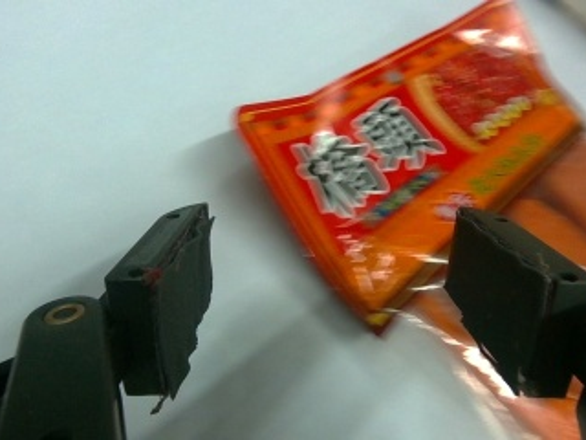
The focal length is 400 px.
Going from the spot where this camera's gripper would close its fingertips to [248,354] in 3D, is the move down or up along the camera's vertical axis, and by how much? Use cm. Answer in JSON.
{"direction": "down", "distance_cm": 3.3}

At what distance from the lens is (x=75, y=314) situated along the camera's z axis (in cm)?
6.5

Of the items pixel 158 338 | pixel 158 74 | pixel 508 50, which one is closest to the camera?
pixel 158 338

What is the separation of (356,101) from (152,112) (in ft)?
0.269

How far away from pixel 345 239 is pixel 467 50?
0.130 meters

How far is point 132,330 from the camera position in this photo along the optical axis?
0.220 feet

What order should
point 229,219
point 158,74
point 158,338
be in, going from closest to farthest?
point 158,338
point 229,219
point 158,74

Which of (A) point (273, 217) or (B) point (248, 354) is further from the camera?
(A) point (273, 217)

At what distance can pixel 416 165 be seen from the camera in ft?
0.522

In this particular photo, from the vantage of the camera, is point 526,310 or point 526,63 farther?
point 526,63

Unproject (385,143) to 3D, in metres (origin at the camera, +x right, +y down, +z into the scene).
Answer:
(0.037, -0.031, 0.160)

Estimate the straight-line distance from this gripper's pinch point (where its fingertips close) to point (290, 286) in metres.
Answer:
0.027

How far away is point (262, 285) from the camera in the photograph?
0.432 feet

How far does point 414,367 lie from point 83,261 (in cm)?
11.1

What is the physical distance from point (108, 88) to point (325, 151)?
0.088 m

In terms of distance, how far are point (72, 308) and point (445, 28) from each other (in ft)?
0.684

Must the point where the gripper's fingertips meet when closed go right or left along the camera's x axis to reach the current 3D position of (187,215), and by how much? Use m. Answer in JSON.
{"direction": "left", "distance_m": 0.034}

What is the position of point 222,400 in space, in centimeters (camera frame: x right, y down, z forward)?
(-2.0, 5.1, 11.2)

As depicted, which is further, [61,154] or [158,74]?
[158,74]

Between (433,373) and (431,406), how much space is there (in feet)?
0.034

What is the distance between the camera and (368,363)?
0.417 ft

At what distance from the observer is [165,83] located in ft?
0.538

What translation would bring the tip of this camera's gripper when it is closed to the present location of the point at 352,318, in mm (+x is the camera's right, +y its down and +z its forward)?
(10, 25, 20)

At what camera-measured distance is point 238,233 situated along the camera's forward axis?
0.139 metres

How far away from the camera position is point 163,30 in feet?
0.589

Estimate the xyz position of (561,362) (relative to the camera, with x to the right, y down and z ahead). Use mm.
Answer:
(49, 26, 72)

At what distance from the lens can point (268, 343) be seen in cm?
12.2
